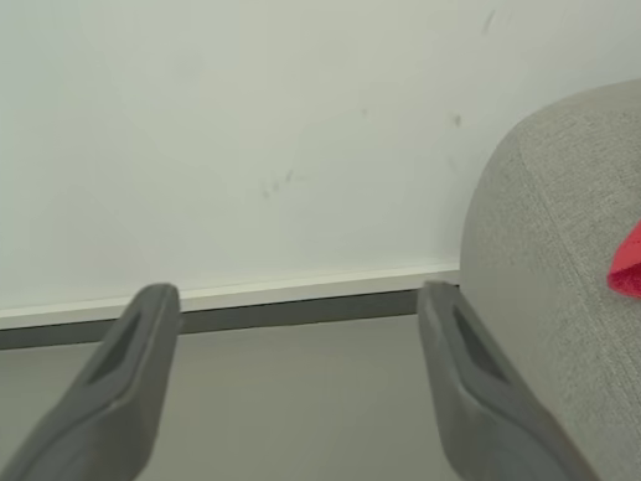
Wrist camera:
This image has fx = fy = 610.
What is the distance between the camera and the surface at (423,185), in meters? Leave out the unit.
0.634
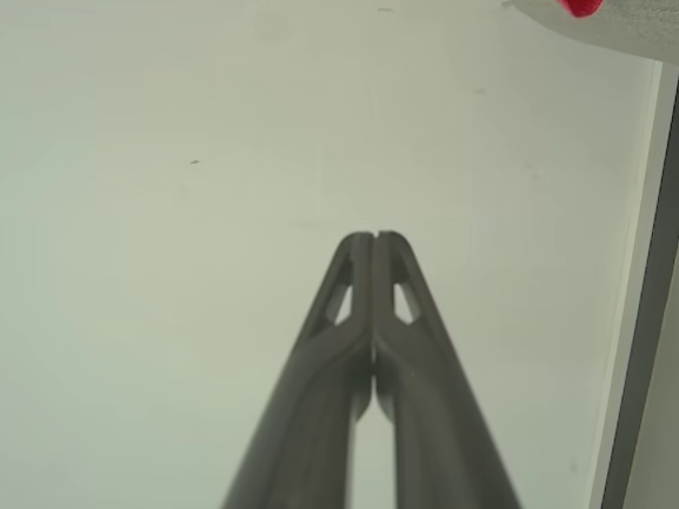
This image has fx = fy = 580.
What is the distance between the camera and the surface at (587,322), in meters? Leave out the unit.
0.737
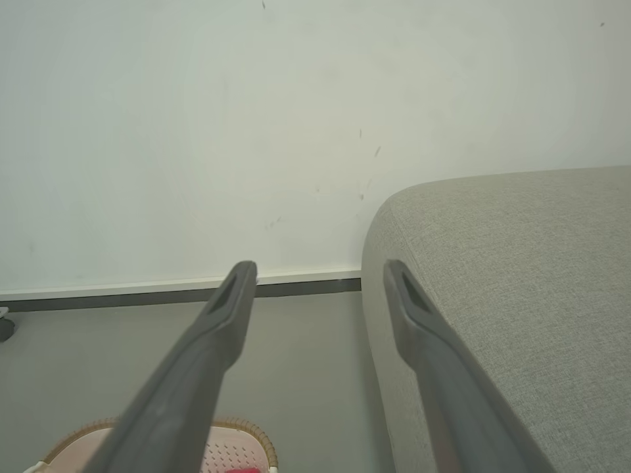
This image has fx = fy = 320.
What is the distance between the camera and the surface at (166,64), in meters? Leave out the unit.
0.553
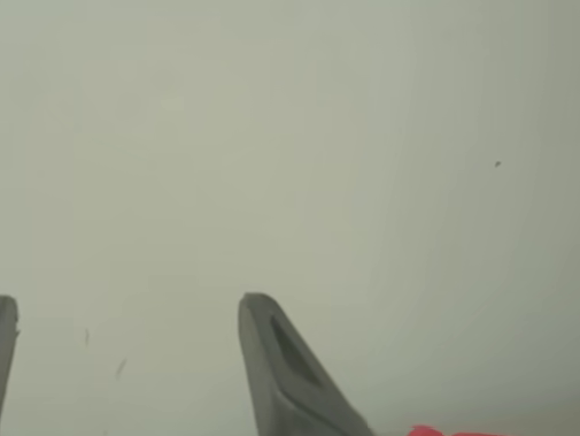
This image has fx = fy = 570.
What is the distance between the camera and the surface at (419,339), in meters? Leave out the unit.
0.623
